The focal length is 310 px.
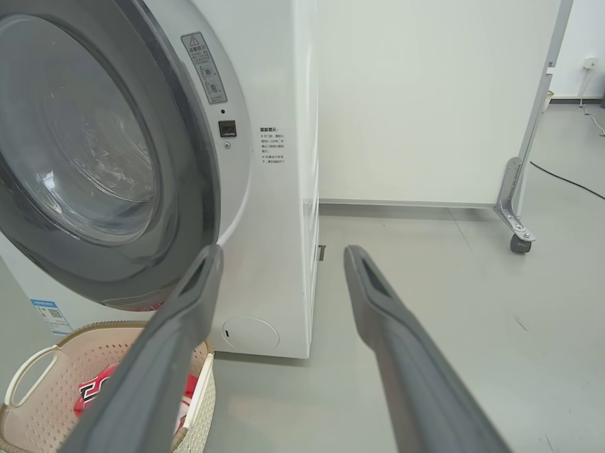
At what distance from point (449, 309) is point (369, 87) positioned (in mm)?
592

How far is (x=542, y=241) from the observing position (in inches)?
38.29

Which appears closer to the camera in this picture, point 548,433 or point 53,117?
point 53,117

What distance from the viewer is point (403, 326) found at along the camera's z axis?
7.3 centimetres

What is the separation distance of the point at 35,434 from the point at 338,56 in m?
0.98

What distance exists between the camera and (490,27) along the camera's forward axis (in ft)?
2.45

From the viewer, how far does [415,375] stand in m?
0.07

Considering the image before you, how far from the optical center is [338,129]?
926mm

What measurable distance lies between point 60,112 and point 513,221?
1.12m

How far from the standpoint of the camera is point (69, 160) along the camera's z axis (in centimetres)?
45.3

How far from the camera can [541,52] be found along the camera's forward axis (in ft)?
2.51

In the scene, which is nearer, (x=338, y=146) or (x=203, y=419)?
(x=203, y=419)

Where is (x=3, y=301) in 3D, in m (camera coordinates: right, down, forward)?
(-0.821, 0.207, 0.754)

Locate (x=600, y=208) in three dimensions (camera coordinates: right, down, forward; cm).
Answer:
(102.5, -6.2, 113.8)

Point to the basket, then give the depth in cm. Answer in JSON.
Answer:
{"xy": [31, 402], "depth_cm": 40.2}

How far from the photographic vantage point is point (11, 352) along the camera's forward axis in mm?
619

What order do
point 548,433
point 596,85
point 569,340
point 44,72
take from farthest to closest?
point 596,85 > point 569,340 > point 548,433 > point 44,72

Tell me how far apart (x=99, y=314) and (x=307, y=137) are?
51.2 cm
